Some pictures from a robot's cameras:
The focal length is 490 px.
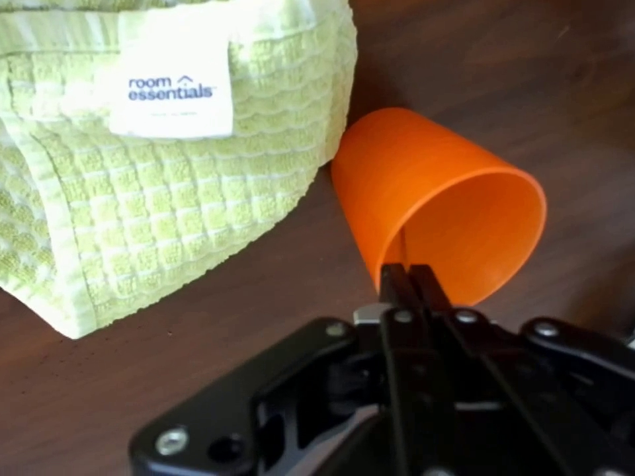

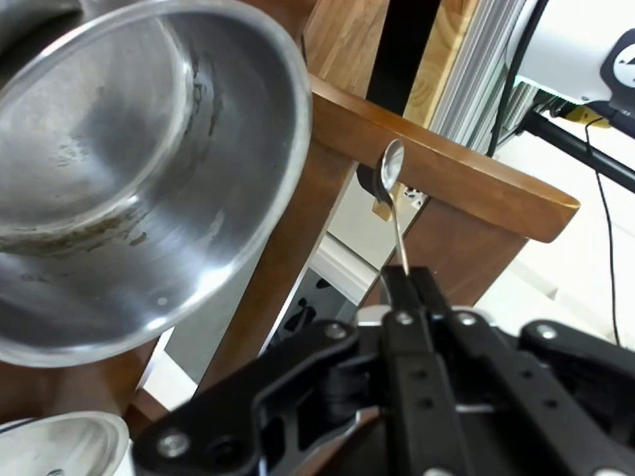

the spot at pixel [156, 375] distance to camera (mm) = 480
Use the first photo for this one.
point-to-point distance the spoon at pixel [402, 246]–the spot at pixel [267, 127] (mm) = 98
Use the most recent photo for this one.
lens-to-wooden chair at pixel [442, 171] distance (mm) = 323
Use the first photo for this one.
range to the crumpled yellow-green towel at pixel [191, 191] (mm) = 178
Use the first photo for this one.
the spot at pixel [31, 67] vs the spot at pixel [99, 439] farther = spot at pixel [99, 439]
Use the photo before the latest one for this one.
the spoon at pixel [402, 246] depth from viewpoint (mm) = 231
